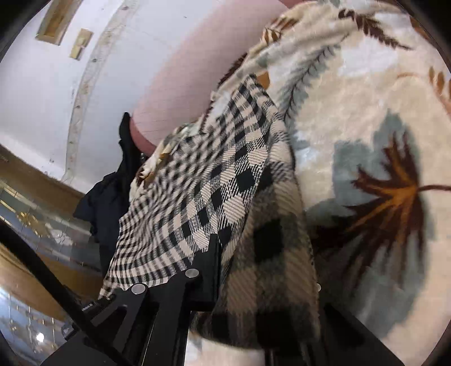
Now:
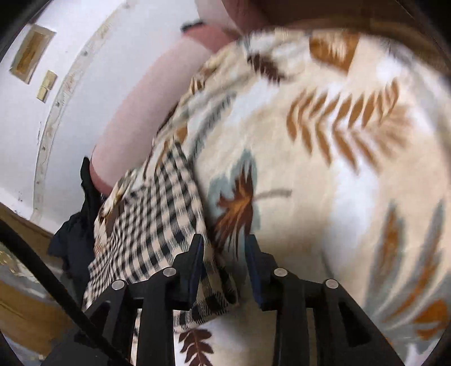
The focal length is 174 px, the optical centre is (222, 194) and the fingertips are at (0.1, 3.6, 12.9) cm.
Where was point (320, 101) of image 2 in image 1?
out of view
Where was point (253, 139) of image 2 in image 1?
[399, 100]
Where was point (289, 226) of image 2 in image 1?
out of view
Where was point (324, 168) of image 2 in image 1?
out of view
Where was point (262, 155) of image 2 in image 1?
[420, 127]
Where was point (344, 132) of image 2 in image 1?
out of view
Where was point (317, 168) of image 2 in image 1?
out of view
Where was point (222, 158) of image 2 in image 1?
[350, 116]
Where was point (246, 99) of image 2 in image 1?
[360, 53]
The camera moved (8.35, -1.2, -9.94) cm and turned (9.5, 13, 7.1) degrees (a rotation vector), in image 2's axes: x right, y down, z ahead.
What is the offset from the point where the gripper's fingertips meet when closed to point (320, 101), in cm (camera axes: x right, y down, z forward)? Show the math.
Match in image 1: out of view, so can't triangulate
Estimated depth ≈ 17.0 cm
Right of the camera ≈ 12.3 cm
Down from the camera ≈ -11.6 cm
Offset = (right, down, depth) − fingertips = (12.3, -11.6, 17.0) − (0.1, 3.6, 12.9) = (12.2, -15.2, 4.1) cm
Would closing now pinch that exact spot? no
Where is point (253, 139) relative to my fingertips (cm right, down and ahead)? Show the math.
Match in image 1: (399, 100)
Lens distortion: too large to triangulate
Estimated depth ≈ 22.2 cm
Right of the camera ≈ 4.1 cm
Down from the camera ≈ -7.3 cm
Offset = (right, down, depth) − fingertips = (4.1, -7.3, 22.2) − (0.1, 3.6, 12.9) = (4.0, -10.9, 9.3) cm
Would closing now pinch that exact spot? no
